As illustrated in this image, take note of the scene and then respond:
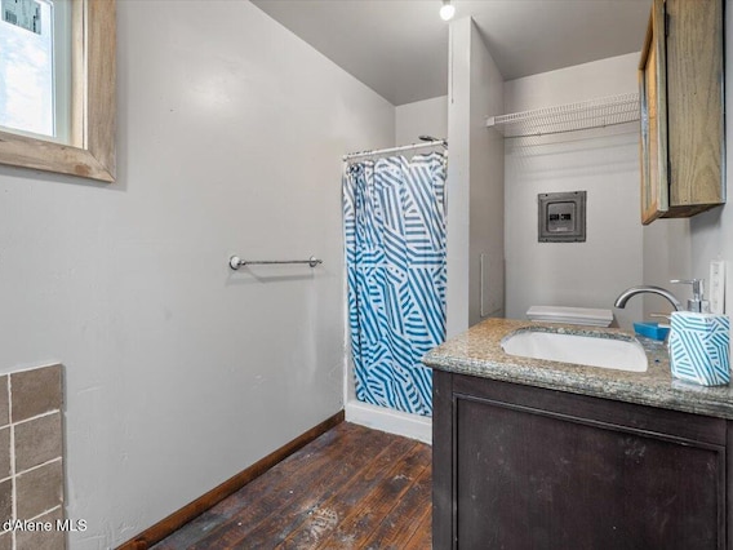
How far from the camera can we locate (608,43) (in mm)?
2173

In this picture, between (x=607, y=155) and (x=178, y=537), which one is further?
(x=607, y=155)

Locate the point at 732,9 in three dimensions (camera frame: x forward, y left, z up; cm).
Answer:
(85, -83, 60)

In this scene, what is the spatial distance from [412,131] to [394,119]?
19 cm

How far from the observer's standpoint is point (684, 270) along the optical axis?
140 centimetres

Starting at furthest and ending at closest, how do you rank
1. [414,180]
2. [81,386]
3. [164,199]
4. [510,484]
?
[414,180]
[164,199]
[81,386]
[510,484]

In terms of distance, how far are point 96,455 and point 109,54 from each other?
132 centimetres

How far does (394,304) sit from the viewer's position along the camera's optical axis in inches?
92.1

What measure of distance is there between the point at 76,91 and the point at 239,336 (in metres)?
1.08

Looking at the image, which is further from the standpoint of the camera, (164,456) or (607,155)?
(607,155)

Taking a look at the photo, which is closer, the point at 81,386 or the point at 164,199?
the point at 81,386

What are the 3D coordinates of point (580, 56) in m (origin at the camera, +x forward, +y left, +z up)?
(2.32, -1.32, 1.35)

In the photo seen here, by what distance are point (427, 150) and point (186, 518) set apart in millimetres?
2508

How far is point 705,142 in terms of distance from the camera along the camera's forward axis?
0.90 m

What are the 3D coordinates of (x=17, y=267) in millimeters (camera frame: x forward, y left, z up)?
(1074, 996, 21)

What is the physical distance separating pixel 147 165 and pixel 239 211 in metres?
0.43

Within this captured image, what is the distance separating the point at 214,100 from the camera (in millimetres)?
1616

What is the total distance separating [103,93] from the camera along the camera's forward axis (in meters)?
1.22

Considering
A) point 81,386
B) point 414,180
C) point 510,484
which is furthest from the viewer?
point 414,180

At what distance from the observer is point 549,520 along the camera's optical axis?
935 mm

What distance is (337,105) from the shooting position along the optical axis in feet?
7.86

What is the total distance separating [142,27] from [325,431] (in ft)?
7.07

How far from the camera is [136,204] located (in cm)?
135
